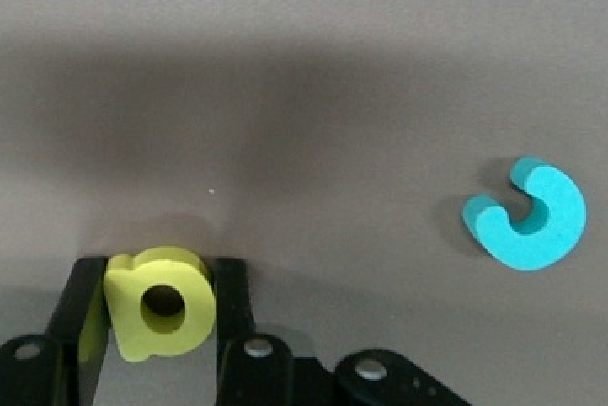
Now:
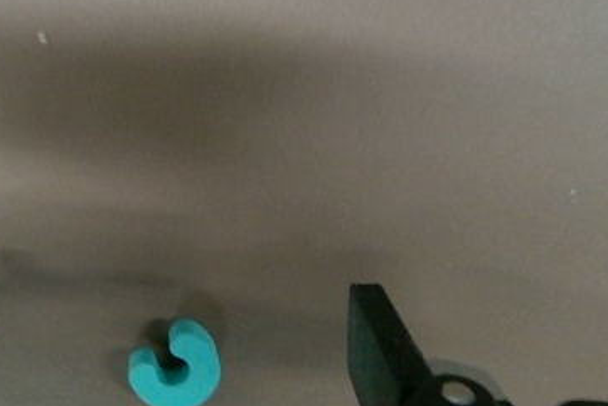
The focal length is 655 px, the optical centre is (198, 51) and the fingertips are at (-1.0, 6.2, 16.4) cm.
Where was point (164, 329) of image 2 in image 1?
[504, 169]
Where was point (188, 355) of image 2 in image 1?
[545, 194]
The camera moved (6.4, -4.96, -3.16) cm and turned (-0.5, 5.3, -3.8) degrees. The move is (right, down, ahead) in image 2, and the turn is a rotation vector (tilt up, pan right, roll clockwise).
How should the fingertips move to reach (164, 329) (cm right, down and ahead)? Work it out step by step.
In image 1: (504, 169)
Lens distortion: small
Corrected for the turn = (504, 169) rotated by (0.5, -5.3, 3.8) degrees = (425, 176)
Shift in x = 425 - 164 = 261 px
Pixels from centre = 425 - 198 = 227 px
Depth = (focal length × move right - pixels from centre × move ahead) / shift = (655 × 6.4 - 227 × (-3.16)) / 261 = (4192 - (-717.32)) / 261 = 4909.32 / 261 = 18.8 cm
Right of the camera = (x - centre x) × depth / focal length = (164 - 198) × 18.8 / 655 = -1.0 cm
Down from the camera = (y - centre y) × depth / focal length = (329 - 51) × 18.8 / 655 = 8.0 cm
Offset = (right, down, depth) - fingertips = (-1.0, 8.0, 18.8) - (-1.0, 6.2, 16.4) = (0.0, 1.8, 2.4) cm
Would the fingertips close on that exact spot? no
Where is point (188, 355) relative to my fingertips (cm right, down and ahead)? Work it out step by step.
In image 1: (545, 194)
Lens distortion: small
Corrected for the turn = (545, 194) rotated by (0.5, -5.3, 3.8) degrees = (461, 202)
Shift in x = 461 - 188 = 273 px
Pixels from centre = 461 - 198 = 263 px
Depth = (focal length × move right - pixels from centre × move ahead) / shift = (655 × 6.4 - 263 × (-3.16)) / 273 = (4192 - (-831.08)) / 273 = 5023.08 / 273 = 18.4 cm
Right of the camera = (x - centre x) × depth / focal length = (188 - 198) × 18.4 / 655 = -0.3 cm
Down from the camera = (y - centre y) × depth / focal length = (355 - 51) × 18.4 / 655 = 8.5 cm
Offset = (right, down, depth) - fingertips = (-0.3, 8.5, 18.4) - (-1.0, 6.2, 16.4) = (0.7, 2.3, 2.0) cm
Would the fingertips close on that exact spot? no
